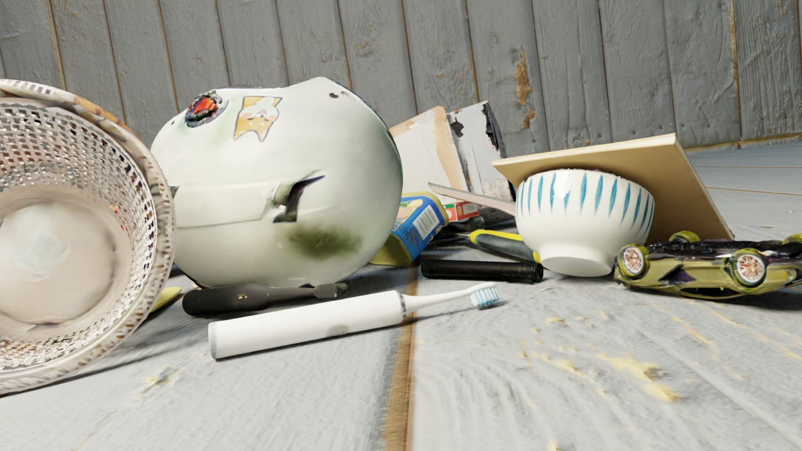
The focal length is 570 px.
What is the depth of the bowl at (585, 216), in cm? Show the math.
Endpoints: (514, 217), (653, 217)
Actual size ~ 12.1 cm
Size in pixels = 653 - 514 = 139 px
Depth = focal length * actual size / size in pixels = 570 * 12.1 / 139 = 49.6 cm
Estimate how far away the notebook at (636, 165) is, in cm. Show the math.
Endpoints: (493, 162), (733, 236)
Actual size ~ 23.0 cm
Size in pixels = sqrt((733 - 493)**2 + (236 - 162)**2) = 251 px
Depth = focal length * actual size / size in pixels = 570 * 23.0 / 251 = 52.2 cm
